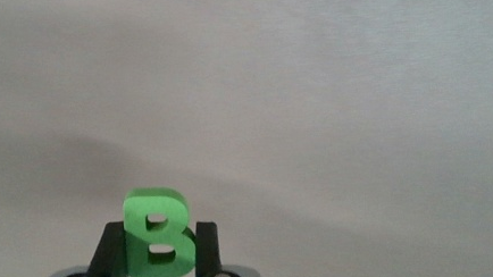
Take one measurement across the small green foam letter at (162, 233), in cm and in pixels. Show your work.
Physical span: about 2.3 cm
Endpoints: (125, 233), (192, 233)
Span in the image = 192 - 125 = 67 px
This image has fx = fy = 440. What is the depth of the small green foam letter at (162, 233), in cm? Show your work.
Depth = focal length * physical span / span in the image = 440 * 2.3 / 67 = 15.1 cm
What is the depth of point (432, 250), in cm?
23.3
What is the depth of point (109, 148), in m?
0.222
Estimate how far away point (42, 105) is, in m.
0.219
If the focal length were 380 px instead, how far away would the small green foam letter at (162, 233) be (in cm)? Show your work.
Depth = focal length * physical span / span in the image = 380 * 2.3 / 67 = 13.0 cm
